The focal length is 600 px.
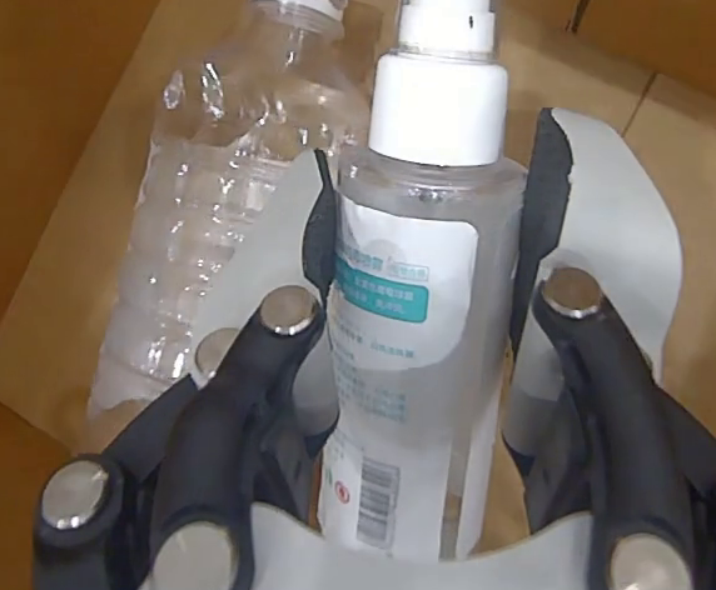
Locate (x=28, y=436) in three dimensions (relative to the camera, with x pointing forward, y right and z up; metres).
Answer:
(0.252, -0.124, -0.052)

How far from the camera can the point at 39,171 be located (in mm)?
223

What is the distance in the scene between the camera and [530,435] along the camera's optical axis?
0.091m

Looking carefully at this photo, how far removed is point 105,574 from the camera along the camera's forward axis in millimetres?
73

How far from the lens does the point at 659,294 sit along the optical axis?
0.299 feet

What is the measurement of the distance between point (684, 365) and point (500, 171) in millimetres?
132

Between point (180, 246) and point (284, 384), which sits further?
point (180, 246)

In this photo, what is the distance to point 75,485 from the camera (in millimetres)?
79

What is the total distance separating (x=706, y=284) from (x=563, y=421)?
0.142 metres

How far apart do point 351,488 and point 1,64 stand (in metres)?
0.158

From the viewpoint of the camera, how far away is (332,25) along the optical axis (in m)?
0.177

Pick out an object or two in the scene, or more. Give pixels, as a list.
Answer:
- water bottle [220,180]
- clear spray bottle [421,230]

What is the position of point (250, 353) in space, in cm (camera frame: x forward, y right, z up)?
(8.8, -1.5, -0.8)

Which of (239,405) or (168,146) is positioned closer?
(239,405)

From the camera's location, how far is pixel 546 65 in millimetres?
192

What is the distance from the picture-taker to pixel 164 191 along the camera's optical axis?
7.04 inches

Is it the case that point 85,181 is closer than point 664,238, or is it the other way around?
point 664,238

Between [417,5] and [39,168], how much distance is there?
176mm
